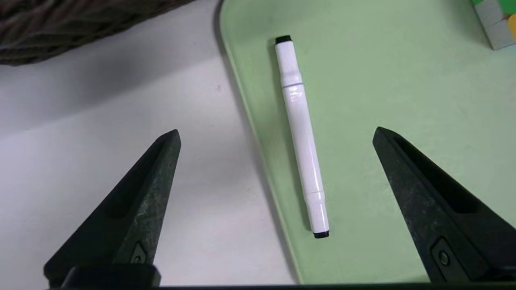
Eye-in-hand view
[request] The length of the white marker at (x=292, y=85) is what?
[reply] 153 millimetres
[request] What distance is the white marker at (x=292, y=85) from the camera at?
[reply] 189 millimetres
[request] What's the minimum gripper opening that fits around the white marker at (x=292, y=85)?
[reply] 15 millimetres
